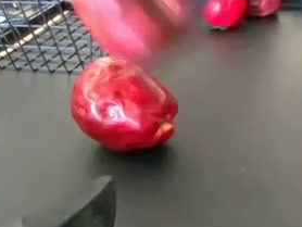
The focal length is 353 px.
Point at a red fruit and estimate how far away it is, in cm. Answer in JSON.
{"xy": [123, 103], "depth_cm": 26.6}
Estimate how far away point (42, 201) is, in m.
0.262
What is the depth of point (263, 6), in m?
0.543
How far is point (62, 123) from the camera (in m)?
0.346
